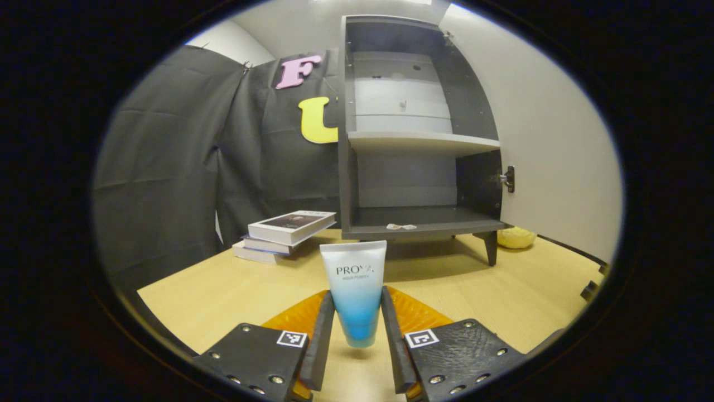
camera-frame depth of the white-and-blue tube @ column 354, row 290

12.3 centimetres.

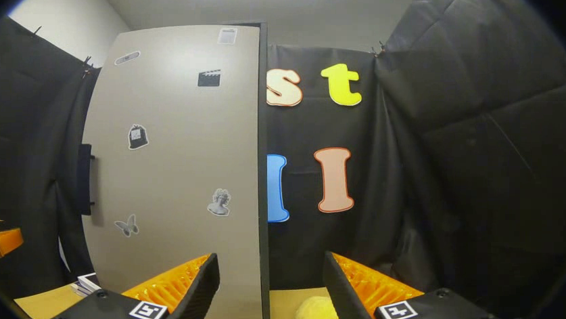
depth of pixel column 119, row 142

31.9 centimetres.

